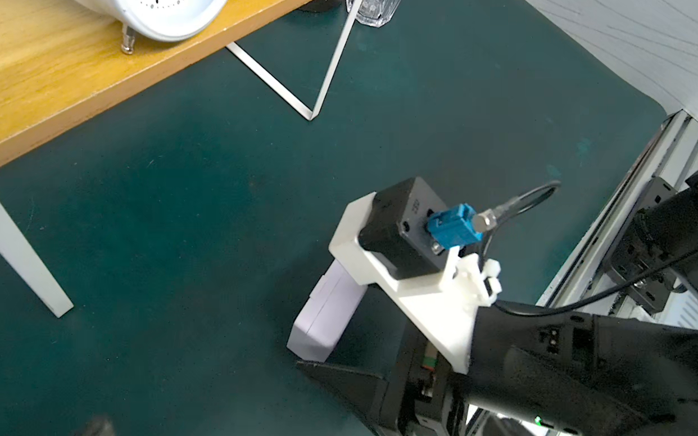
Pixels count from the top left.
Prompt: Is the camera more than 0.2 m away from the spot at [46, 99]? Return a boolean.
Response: False

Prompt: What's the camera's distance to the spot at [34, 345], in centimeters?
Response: 22.9 cm

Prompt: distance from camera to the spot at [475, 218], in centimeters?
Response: 15.6 cm

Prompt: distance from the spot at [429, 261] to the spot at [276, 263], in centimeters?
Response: 18.7 cm

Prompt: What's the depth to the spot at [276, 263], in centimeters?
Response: 31.9 cm

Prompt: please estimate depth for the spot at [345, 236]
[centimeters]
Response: 17.5 cm

